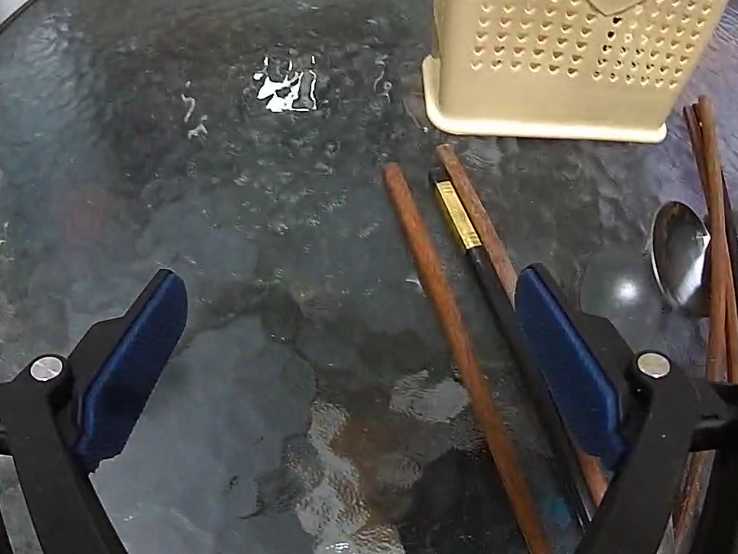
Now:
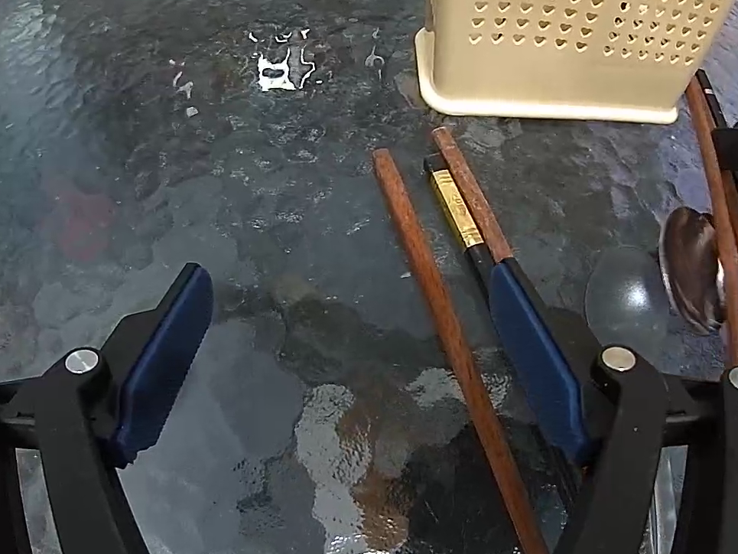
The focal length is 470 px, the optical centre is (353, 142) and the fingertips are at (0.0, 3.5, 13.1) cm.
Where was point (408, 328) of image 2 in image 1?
[414, 324]
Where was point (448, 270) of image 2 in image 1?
[450, 270]
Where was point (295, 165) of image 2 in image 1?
[313, 176]
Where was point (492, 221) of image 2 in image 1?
[489, 227]
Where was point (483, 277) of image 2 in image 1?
[482, 277]
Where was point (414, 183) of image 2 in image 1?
[420, 193]
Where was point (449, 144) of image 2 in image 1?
[452, 159]
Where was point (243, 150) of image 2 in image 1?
[265, 162]
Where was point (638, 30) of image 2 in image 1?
[625, 57]
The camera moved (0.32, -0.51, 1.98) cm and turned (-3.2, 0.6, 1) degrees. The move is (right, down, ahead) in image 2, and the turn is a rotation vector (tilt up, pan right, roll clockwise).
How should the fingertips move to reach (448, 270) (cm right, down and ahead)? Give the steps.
Same point in image 1: (450, 270)
Lens distortion: small
Without the rotation = (450, 270) rotated by (3.2, -0.6, -1) degrees = (446, 240)
Disparity in y = 240 − 270 = -30 px
Pixels from centre = 240 − 142 = 98 px
Depth = (focal length × move down − pixels from centre × move ahead) / disparity = (470 × (-0.51) − 98 × 1.98) / (-30) = (-239.7 − 194.04) / (-30) = -433.74 / (-30) = 14.5 cm
Right of the camera ≈ 3.1 cm
Down from the camera ≈ 4.1 cm
From the fingertips = (right, down, depth) − fingertips = (3.1, 4.1, 14.5) − (0.0, 3.5, 13.1) = (3.1, 0.6, 1.4) cm
Between the fingers? maybe
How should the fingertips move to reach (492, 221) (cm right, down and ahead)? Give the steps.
Same point in image 1: (489, 227)
Lens distortion: small
Without the rotation = (489, 227) rotated by (3.2, -0.6, -1) degrees = (484, 198)
Disparity in y = 198 − 221 = -23 px
Pixels from centre = 198 − 142 = 56 px
Depth = (focal length × move down − pixels from centre × move ahead) / disparity = (470 × (-0.51) − 56 × 1.98) / (-23) = (-239.7 − 110.88) / (-23) = -350.58 / (-23) = 15.2 cm
Right of the camera ≈ 4.7 cm
Down from the camera ≈ 2.7 cm
From the fingertips = (right, down, depth) − fingertips = (4.7, 2.7, 15.2) − (0.0, 3.5, 13.1) = (4.7, -0.8, 2.1) cm
Between the fingers? no
